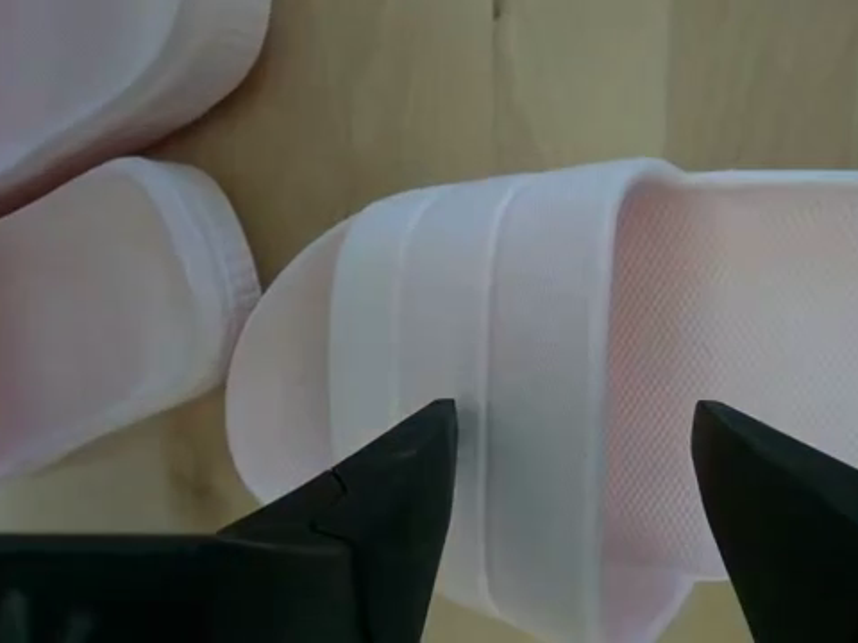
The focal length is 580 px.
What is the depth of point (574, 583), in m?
0.11
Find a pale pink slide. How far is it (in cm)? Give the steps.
Location: (95, 293)
Opposite edges: (19, 211), (114, 427)
Size in the image = √((114 − 19)² + (427 − 211)²) = 236 px
Real size ≈ 8.1 cm
Distance = focal length × real size ÷ size in the image = 580 × 8.1 ÷ 236 = 19.9 cm
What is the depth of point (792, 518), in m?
0.07
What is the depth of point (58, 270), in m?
0.19
